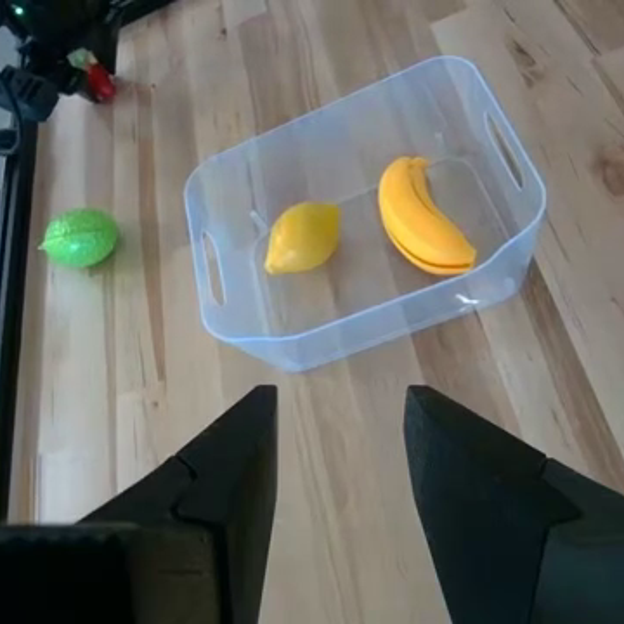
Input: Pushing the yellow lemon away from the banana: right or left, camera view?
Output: left
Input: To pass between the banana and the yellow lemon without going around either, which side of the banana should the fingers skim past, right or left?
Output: left
